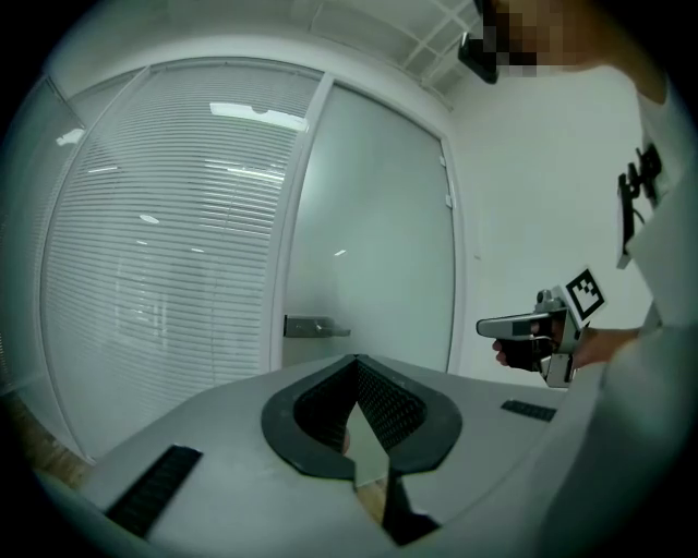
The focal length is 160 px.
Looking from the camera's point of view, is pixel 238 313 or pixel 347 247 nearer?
pixel 238 313

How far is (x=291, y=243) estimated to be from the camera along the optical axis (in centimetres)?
52.2

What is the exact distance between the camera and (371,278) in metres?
0.649

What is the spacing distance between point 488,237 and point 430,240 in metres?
0.439

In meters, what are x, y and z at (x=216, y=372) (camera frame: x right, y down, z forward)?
(-0.426, 0.304, 0.400)

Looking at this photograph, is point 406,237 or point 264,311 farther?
point 406,237

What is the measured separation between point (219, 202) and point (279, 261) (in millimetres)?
283

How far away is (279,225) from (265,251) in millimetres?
98

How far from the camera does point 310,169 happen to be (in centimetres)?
55.6

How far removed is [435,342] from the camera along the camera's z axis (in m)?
0.802

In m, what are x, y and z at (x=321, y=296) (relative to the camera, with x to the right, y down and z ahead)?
(-0.098, 0.067, 0.568)

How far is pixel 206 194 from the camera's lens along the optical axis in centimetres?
39.9

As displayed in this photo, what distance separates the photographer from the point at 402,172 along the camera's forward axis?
738 mm

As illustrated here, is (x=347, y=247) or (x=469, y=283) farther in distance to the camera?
(x=469, y=283)

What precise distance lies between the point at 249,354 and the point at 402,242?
0.745 meters

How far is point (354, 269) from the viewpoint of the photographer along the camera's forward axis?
622 mm

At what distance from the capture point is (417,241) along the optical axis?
2.475 ft

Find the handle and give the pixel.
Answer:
(321,329)
